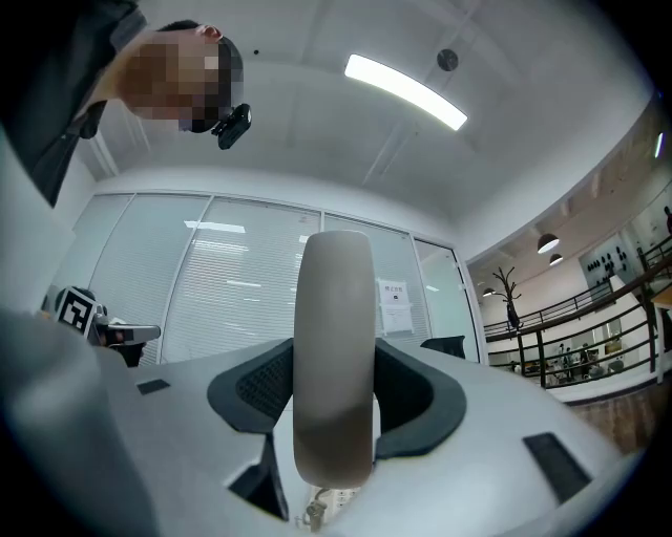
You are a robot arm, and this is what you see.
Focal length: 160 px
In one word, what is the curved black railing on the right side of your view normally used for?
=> Safety
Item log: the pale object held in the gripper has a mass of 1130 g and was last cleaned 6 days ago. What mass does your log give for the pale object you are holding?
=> 1130 g
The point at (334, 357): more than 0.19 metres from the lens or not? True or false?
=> False.
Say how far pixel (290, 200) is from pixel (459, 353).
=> Approximately 1.71 metres.
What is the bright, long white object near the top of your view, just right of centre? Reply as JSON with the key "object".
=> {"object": "ceiling light"}
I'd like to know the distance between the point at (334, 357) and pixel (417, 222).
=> Approximately 2.19 metres.
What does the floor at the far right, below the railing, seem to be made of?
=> Wood or wood-look planks
